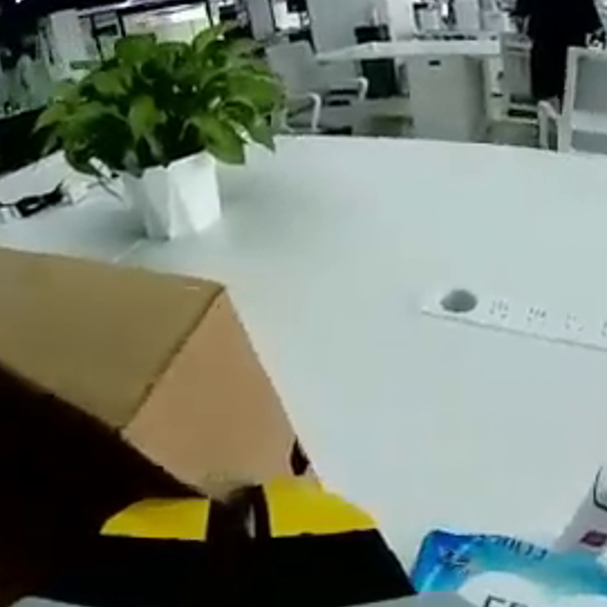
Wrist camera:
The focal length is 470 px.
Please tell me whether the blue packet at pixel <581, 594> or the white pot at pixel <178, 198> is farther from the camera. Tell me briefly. The white pot is the more distant one.
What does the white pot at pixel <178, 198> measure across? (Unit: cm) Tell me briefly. Maybe 13 cm.
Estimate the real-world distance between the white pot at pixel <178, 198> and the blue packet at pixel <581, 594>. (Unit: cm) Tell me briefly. Looks like 68 cm.
